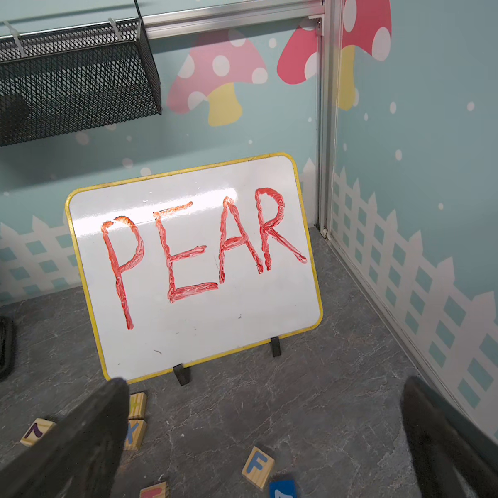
Before approaching the block at x=259, y=465, the arm must first move 0.9 cm to the left and 29.3 cm down.
The straight-line distance between the gripper tips and the whiteboard at x=190, y=317 is 36.9 cm.
The fingertips would come level with the block at x=259, y=465 after a forward move of 12.8 cm.
